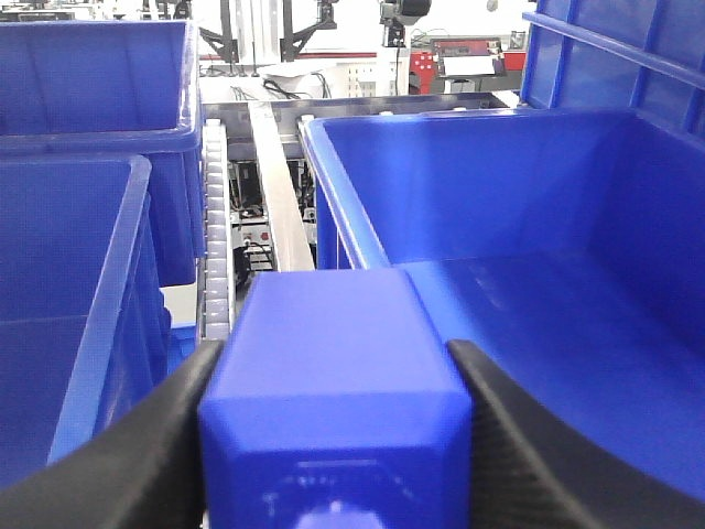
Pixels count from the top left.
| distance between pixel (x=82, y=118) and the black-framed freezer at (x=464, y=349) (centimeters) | No black-framed freezer visible. |
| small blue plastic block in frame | Yep. |
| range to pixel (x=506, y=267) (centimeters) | 59.2 |
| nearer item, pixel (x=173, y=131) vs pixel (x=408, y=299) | pixel (x=408, y=299) |
